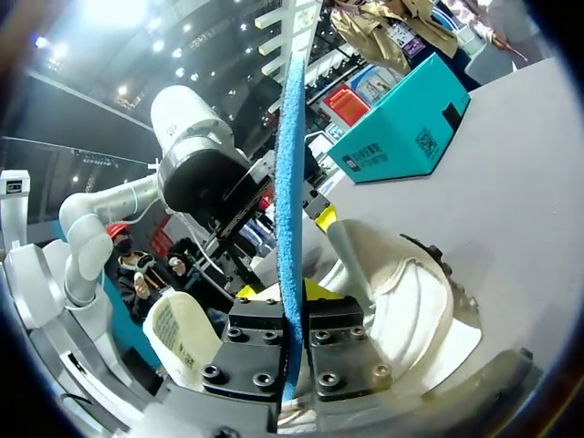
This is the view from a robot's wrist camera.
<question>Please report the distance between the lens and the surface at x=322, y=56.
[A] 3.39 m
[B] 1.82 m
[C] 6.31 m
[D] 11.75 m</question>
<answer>[C]</answer>
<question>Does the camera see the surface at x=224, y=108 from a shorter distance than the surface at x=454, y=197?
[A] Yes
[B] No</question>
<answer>[B]</answer>
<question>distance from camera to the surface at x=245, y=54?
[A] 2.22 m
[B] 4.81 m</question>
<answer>[B]</answer>
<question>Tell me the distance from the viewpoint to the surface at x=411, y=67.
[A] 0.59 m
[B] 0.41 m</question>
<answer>[A]</answer>
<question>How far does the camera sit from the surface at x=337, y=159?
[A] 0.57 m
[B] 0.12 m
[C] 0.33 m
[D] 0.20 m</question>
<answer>[A]</answer>
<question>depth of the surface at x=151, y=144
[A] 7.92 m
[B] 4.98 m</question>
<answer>[B]</answer>
